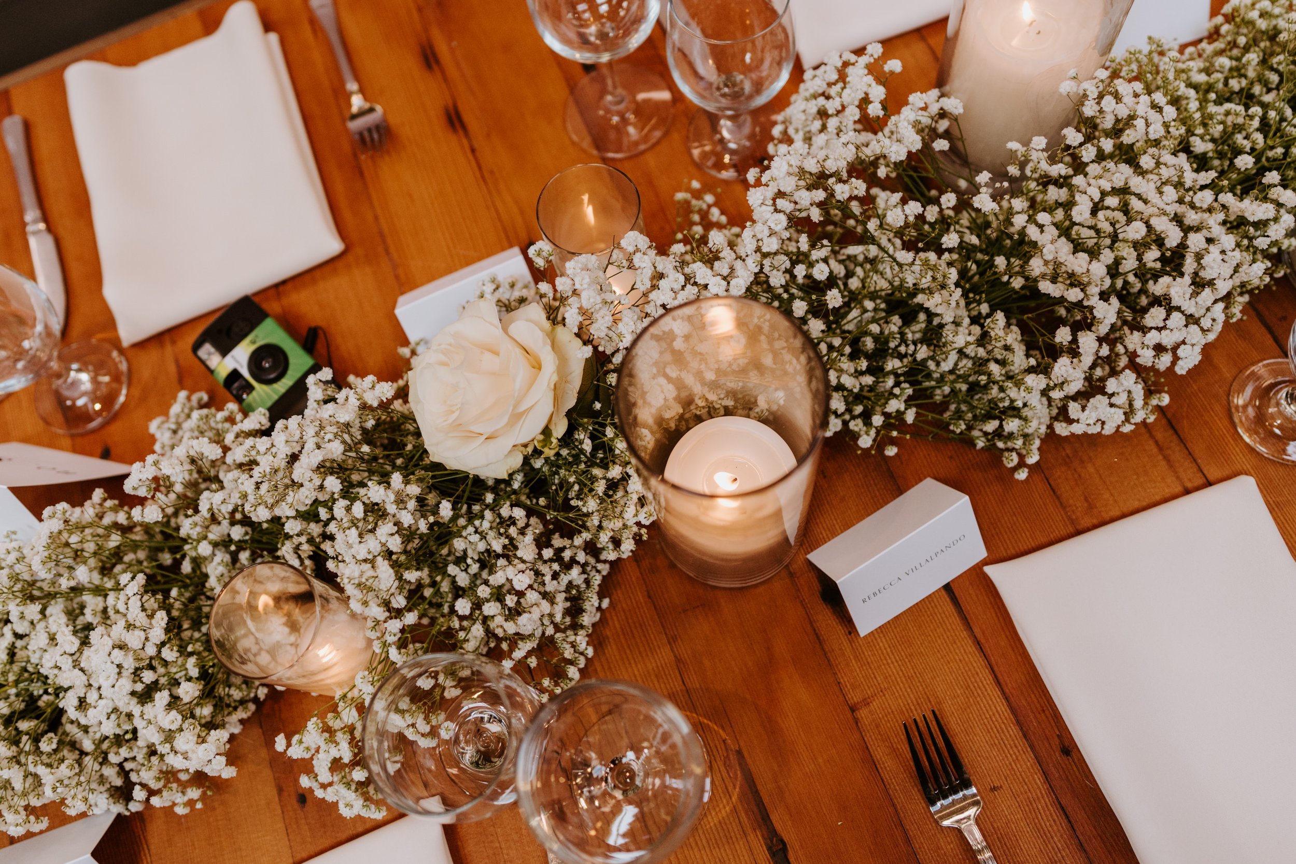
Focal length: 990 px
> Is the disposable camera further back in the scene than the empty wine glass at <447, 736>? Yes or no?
yes
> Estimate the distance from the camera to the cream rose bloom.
approx. 46 centimetres
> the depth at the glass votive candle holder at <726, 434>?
approx. 50 centimetres
